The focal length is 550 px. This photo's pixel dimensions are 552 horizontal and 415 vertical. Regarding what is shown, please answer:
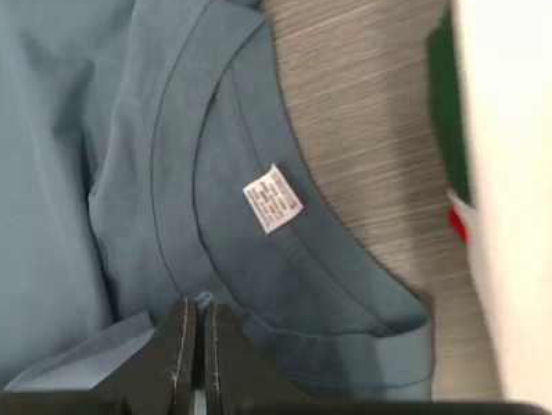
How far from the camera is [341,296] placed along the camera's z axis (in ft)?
0.89

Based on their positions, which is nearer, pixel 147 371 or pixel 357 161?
pixel 147 371

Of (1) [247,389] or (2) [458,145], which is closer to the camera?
(1) [247,389]

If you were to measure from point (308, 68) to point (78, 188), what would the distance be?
0.14 metres

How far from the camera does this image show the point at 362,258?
0.870 feet

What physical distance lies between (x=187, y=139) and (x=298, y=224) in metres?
0.07

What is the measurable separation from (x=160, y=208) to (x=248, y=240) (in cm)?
5.4

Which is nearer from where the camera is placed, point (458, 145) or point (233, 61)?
point (458, 145)

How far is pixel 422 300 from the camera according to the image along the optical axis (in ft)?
0.85

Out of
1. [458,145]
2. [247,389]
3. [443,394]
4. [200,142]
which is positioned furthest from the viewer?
[200,142]

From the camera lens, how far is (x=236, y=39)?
26.5 cm

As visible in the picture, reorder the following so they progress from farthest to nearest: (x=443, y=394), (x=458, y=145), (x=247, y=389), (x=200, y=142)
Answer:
(x=200, y=142) > (x=443, y=394) > (x=458, y=145) > (x=247, y=389)

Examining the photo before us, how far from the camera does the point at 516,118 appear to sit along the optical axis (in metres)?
0.13

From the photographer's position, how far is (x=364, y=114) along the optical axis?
0.26m

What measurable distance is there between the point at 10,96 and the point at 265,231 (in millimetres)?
182

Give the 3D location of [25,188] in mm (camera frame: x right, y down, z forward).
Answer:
(-156, -13, 324)

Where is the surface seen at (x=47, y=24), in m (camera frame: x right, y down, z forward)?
(-0.129, -0.104, 0.300)

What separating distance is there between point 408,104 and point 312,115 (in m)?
0.04

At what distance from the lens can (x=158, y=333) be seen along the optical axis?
111 millimetres

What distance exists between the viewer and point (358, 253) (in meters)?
0.27

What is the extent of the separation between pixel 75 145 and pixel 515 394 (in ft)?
0.81

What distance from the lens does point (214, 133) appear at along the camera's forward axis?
0.28 m

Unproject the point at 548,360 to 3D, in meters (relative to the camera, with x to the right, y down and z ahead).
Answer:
(0.063, 0.036, 0.132)
